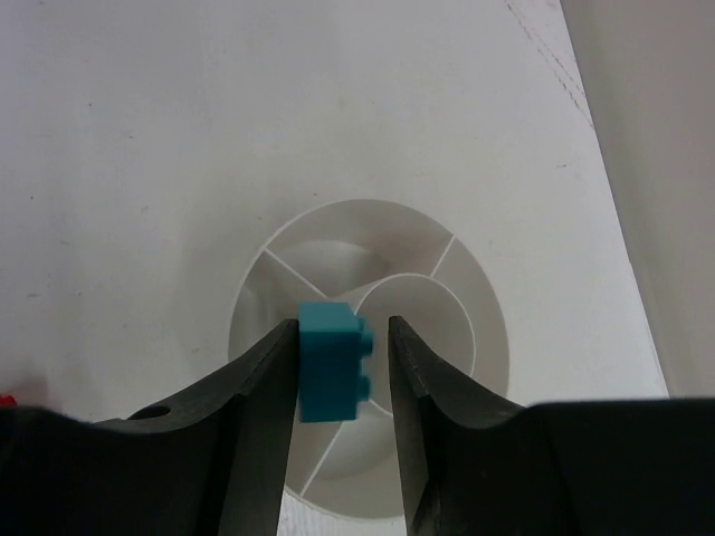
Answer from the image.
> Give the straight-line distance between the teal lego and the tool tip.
Roughly 1.9 centimeters
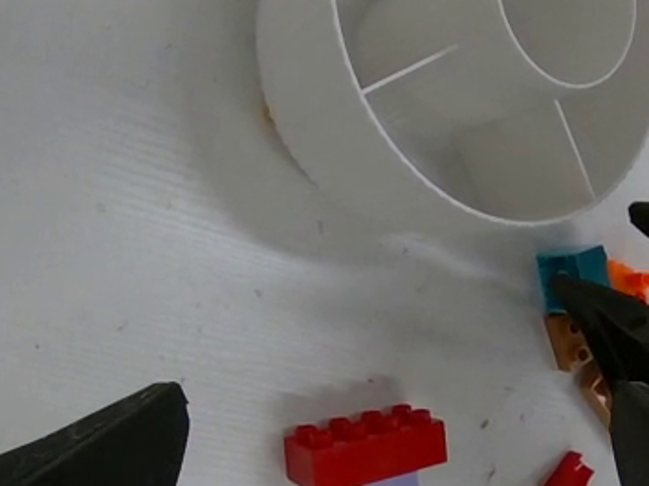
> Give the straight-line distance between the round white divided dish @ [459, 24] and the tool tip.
Roughly 13.9 centimeters
